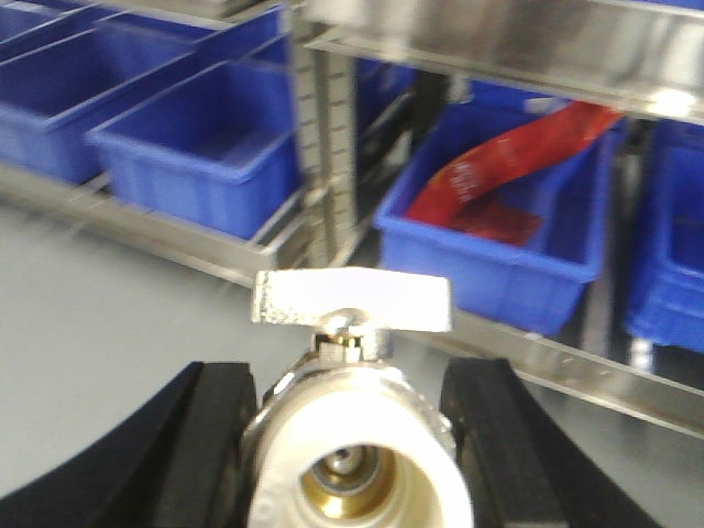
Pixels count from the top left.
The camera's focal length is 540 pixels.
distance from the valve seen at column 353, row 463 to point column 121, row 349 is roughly 1.155 metres
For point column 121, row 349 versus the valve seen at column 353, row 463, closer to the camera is the valve seen at column 353, row 463.
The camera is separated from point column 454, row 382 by 0.106 metres.
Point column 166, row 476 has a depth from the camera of 0.086 metres.
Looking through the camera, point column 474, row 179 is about 1.111 metres away.
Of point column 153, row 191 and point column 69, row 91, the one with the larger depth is point column 69, row 91.
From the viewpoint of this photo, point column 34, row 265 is 1.337 metres away.
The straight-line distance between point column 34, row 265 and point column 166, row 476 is 1.444 metres.
